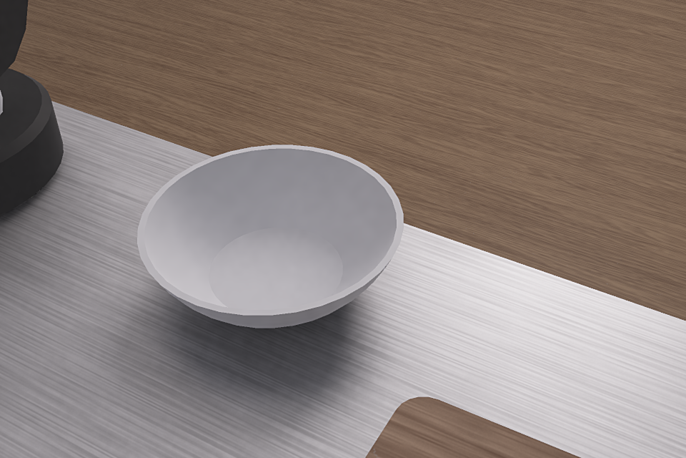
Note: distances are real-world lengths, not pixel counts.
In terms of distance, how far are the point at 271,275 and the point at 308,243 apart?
0.088 ft

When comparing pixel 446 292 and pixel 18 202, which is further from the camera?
pixel 18 202

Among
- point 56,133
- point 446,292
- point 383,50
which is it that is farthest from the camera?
point 383,50

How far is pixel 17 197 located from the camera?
0.441 m

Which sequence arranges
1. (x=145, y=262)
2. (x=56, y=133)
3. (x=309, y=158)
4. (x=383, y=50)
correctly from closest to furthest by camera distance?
(x=145, y=262) → (x=309, y=158) → (x=56, y=133) → (x=383, y=50)

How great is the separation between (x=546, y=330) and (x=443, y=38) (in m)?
1.718

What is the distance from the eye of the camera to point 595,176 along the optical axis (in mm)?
1612

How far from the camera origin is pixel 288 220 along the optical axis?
426 mm

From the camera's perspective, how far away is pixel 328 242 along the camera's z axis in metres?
0.416

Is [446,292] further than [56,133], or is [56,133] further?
[56,133]

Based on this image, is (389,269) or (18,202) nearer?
(389,269)

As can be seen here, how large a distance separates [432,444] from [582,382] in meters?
0.067

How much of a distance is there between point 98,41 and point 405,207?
91.9 cm

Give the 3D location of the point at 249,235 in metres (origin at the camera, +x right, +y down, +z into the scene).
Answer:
(-0.044, 0.003, 0.421)

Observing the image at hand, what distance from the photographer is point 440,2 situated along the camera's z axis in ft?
7.081

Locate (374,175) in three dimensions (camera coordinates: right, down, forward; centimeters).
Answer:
(1.4, -2.4, 40.6)

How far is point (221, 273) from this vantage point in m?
0.401

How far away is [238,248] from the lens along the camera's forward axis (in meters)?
0.414

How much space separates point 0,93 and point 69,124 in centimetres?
5.3

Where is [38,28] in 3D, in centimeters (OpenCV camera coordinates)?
(-71.5, -47.2, 210.7)

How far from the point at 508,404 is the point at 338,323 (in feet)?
0.261

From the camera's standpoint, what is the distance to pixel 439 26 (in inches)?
81.24

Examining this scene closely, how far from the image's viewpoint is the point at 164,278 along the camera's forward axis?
1.207 feet
